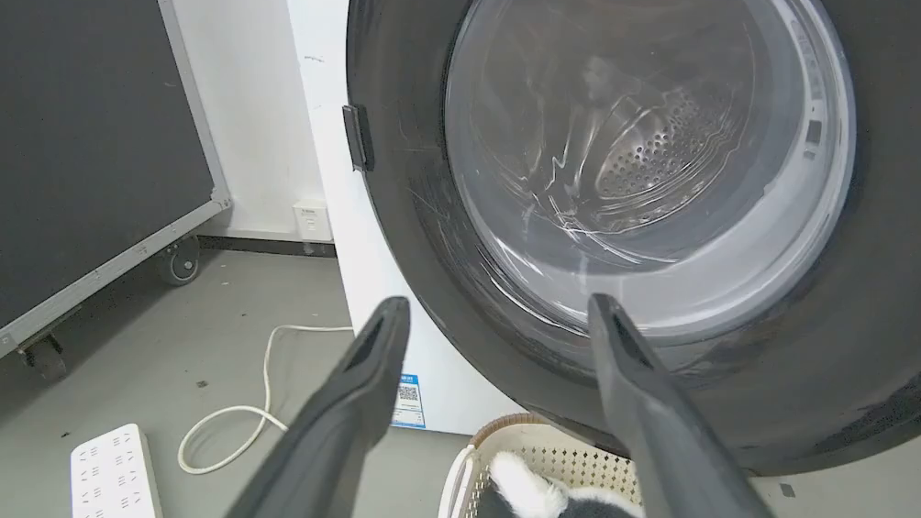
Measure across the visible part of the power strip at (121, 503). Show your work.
Actual size: about 11.3 cm
Edge pixels: (73, 514), (157, 496)
Apparent size = sqrt((157 - 73)^2 + (514 - 496)^2) = 86 px
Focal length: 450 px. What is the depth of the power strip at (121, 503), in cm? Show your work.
Distance = focal length * actual size / apparent size = 450 * 11.3 / 86 = 59.1 cm
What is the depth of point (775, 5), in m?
0.358
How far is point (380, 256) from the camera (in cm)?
52.4
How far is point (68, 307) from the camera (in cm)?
79.3
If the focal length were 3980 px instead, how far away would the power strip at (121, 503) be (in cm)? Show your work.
Distance = focal length * actual size / apparent size = 3980 * 11.3 / 86 = 523.0 cm
